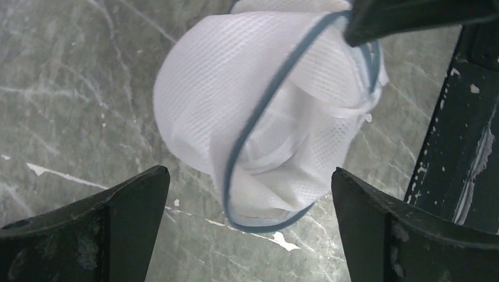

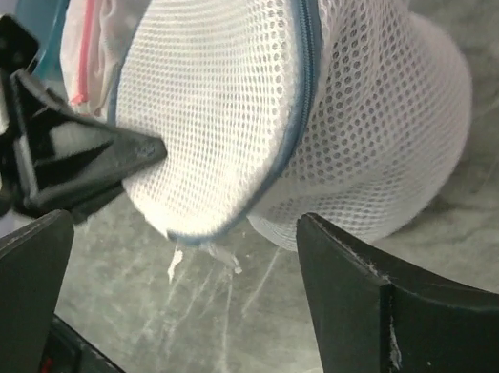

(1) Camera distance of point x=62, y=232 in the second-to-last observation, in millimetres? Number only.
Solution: 72
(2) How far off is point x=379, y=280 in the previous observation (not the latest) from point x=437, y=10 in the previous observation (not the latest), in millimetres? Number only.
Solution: 142
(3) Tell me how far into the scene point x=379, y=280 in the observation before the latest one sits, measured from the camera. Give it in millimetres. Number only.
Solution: 88
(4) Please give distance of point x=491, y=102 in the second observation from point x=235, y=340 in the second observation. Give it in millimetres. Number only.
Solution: 235
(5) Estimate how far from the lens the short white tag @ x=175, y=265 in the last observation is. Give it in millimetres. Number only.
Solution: 392
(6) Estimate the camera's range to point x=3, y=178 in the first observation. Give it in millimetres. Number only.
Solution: 344
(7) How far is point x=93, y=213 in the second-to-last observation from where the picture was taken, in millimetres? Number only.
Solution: 87
